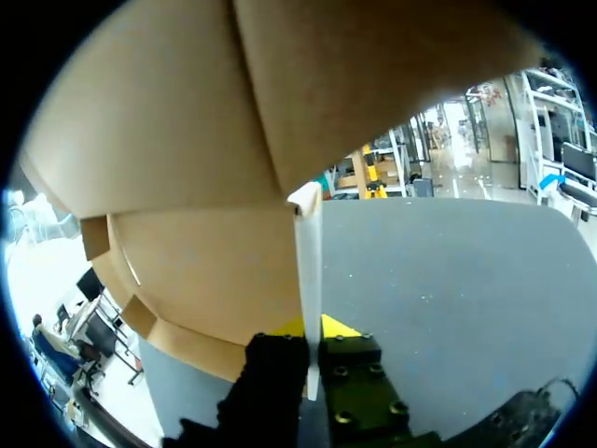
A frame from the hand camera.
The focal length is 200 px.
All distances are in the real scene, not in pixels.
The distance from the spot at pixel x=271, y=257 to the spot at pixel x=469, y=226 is 0.361 m.
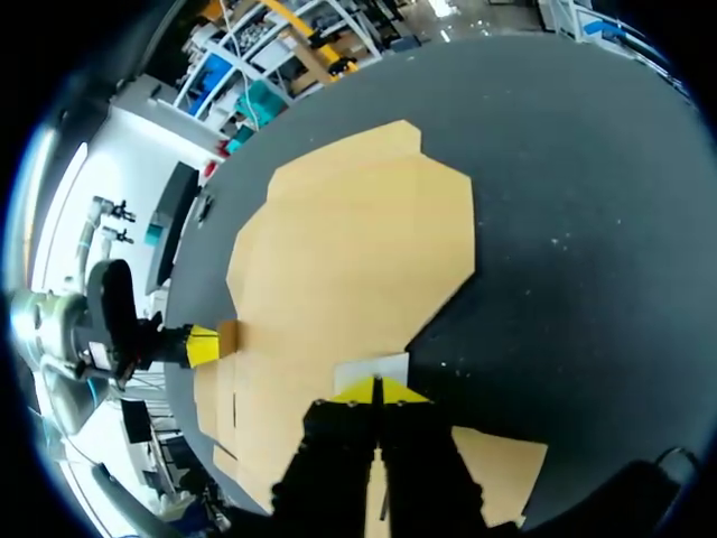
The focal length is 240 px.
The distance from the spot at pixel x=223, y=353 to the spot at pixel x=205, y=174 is 3.660 m.
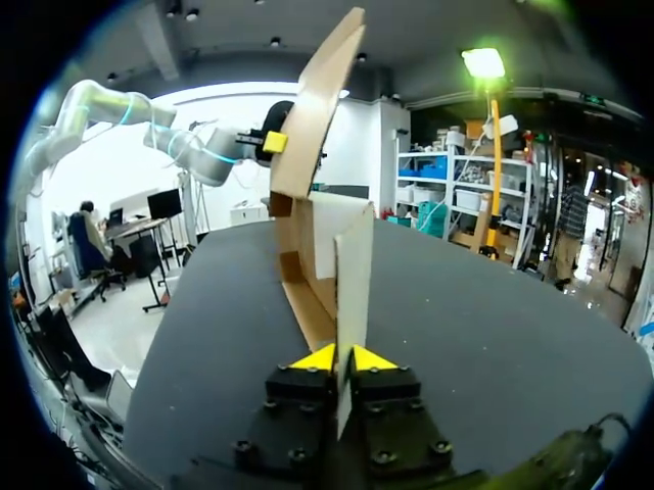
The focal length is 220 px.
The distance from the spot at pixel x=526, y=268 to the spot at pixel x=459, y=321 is 2.593 m.
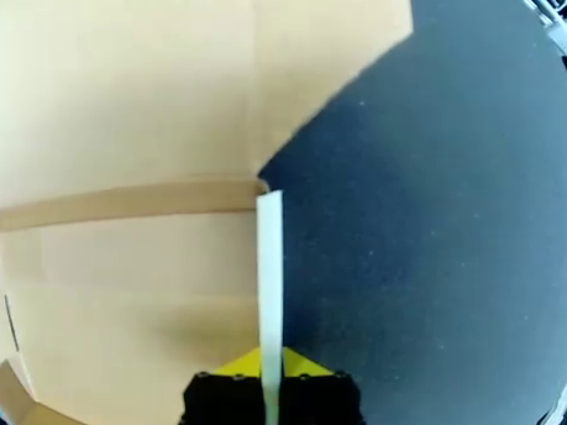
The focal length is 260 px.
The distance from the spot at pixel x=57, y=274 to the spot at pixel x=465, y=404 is 0.267 m.
